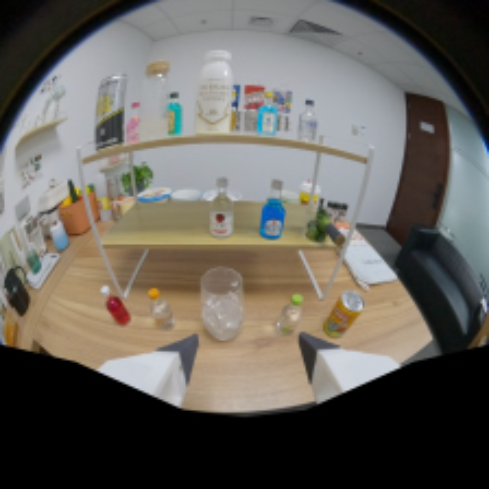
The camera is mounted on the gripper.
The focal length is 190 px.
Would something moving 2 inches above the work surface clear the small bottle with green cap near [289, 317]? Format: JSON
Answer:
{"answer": false}
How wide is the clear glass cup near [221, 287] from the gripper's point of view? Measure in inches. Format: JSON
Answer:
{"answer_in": 2.4}
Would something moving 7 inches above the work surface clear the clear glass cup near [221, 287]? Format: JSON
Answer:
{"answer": true}
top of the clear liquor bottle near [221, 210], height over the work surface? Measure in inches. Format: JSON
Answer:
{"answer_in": 10.0}
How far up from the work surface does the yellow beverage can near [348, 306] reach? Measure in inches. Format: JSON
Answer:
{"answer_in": 3.7}
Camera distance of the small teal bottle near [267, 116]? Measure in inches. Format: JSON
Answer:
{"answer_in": 11.6}
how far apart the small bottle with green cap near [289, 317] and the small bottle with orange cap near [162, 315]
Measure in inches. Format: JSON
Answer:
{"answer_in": 8.8}
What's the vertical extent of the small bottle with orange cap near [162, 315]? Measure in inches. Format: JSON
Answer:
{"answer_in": 3.9}
